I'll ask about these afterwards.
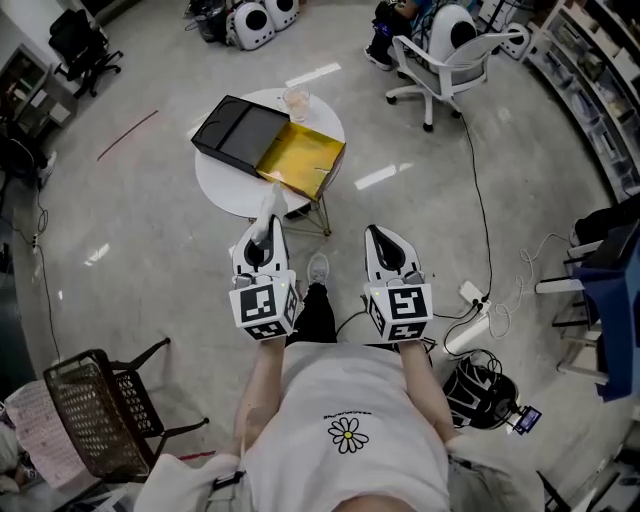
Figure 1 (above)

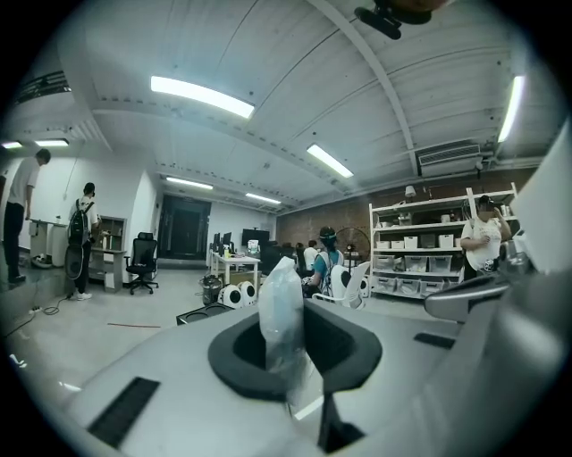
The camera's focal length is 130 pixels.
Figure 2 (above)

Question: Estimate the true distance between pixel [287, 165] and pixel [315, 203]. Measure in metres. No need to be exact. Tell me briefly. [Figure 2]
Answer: Close to 1.9 m.

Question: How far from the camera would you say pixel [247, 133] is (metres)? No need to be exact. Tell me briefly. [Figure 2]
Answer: Approximately 1.9 m.

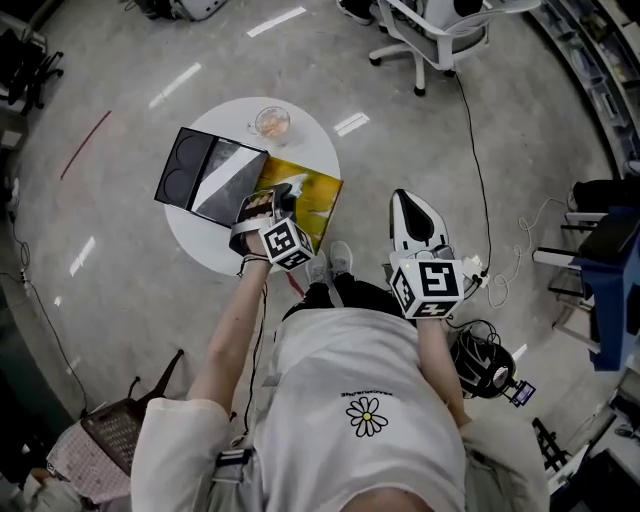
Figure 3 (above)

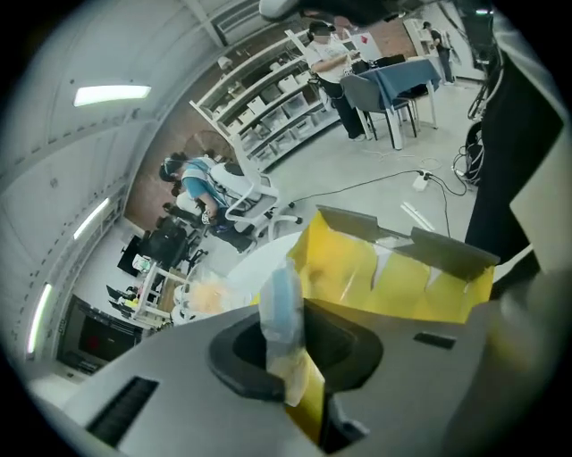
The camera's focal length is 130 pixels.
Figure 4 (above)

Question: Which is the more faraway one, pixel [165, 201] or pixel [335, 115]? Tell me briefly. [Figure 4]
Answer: Farther: pixel [165, 201]

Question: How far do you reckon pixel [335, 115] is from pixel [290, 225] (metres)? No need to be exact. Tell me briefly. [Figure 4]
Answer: ~2.3 m

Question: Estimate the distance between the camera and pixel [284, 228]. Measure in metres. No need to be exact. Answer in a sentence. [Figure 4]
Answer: I'd say 1.3 m.

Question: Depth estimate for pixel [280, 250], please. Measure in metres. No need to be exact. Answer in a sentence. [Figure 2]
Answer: Its depth is about 3.3 m.

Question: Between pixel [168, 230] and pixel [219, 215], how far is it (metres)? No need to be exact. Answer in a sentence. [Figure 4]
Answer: It's about 2.8 m.

